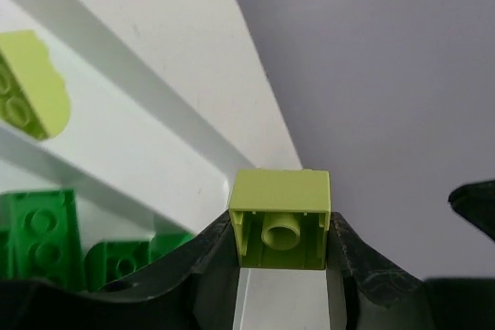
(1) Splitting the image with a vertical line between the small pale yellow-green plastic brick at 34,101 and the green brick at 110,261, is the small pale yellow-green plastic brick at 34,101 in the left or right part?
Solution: left
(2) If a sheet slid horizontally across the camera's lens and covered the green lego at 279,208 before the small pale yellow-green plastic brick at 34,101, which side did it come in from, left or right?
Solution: right
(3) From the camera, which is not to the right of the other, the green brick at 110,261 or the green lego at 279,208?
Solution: the green brick
